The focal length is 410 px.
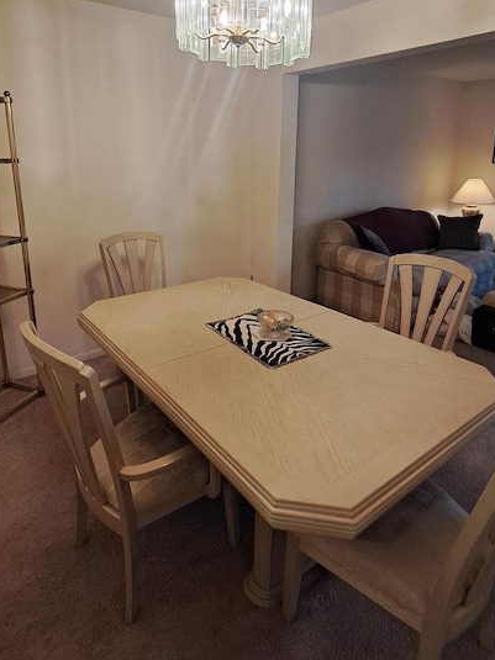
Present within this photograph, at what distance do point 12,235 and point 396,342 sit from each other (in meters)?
2.25

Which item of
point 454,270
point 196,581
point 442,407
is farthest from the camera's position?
point 454,270

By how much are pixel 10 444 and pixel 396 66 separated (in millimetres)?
4667

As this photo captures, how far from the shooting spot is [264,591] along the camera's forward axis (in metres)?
1.52

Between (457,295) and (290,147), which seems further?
(290,147)

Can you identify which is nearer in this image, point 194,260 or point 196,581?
point 196,581

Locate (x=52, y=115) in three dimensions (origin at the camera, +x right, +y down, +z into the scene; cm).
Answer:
(-120, -133, 225)

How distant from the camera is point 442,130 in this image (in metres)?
5.07

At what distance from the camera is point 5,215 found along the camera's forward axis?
7.55ft

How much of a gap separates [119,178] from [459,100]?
4706mm

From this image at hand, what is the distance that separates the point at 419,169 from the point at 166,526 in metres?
4.84

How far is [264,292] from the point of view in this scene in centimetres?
221

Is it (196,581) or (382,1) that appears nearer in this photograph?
(196,581)

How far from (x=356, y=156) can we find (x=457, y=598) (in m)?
3.90

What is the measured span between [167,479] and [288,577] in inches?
18.6

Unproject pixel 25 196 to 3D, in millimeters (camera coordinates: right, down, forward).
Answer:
(-1382, -834, 2321)

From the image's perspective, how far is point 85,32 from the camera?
7.26 feet

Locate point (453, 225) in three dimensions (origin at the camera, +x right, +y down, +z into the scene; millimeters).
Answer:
(2149, -1164, 4526)

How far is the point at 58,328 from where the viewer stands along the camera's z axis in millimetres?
2757

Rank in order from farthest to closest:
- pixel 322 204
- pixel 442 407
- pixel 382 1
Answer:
pixel 322 204 > pixel 382 1 > pixel 442 407

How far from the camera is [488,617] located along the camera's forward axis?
1.45 m

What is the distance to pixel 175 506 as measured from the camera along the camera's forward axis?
144cm

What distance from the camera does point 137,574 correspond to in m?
1.46
